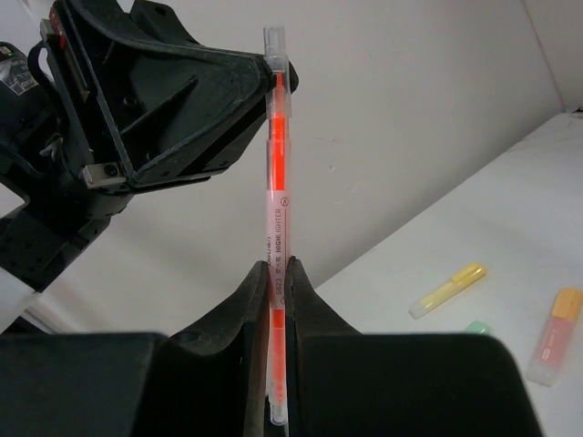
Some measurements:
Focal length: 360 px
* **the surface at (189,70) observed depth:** 15cm
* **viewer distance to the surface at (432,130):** 69cm
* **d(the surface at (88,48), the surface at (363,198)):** 59cm
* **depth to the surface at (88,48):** 17cm
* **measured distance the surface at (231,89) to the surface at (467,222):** 56cm
